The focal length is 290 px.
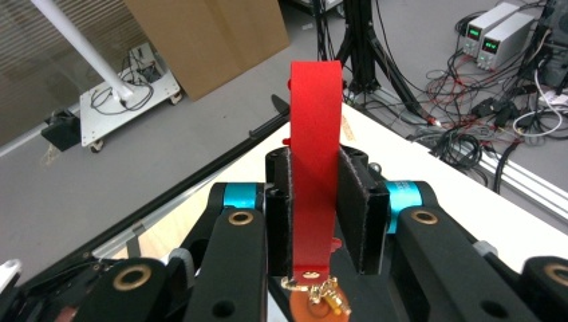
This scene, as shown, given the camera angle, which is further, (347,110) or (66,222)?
(66,222)

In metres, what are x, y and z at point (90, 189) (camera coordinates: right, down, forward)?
(-1.069, 0.162, 1.600)

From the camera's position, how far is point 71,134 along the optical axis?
1889 mm

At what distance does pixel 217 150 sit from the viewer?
4.918 feet

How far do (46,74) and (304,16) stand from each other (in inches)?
71.80

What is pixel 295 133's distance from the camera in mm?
99

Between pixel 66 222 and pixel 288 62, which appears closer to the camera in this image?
pixel 66 222

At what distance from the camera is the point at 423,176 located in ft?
1.362

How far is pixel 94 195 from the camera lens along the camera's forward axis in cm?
155.9

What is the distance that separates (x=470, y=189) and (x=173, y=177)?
4.448ft

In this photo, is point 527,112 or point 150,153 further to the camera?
point 150,153

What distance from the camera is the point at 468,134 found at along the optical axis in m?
1.098

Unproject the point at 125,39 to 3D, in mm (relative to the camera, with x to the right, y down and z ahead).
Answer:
(-1142, -871, 2083)

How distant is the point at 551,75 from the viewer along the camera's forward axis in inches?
44.29

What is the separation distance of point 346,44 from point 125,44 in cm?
169.2

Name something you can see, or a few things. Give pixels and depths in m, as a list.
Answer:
- red strap [312,181]: 0.105 m

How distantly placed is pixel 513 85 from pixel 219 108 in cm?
142.3

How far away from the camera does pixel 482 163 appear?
3.418ft
